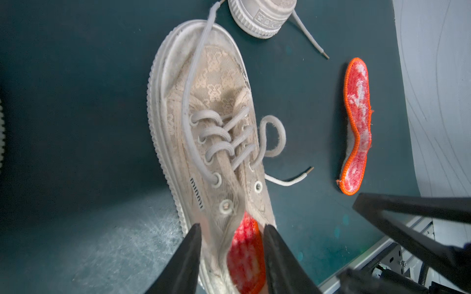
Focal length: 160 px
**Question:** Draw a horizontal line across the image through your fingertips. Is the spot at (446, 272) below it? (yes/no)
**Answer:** yes

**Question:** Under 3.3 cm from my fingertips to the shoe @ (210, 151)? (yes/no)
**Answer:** no

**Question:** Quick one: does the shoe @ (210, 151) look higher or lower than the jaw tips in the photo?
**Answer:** higher

